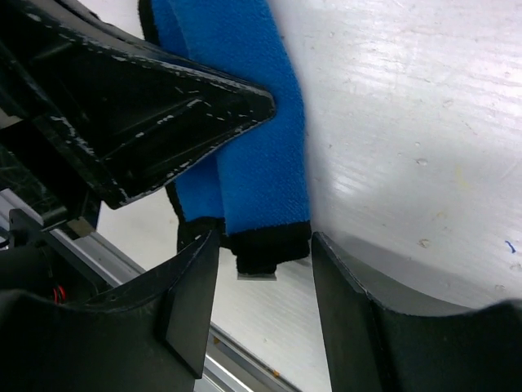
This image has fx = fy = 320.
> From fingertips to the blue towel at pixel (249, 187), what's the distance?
2.8 cm
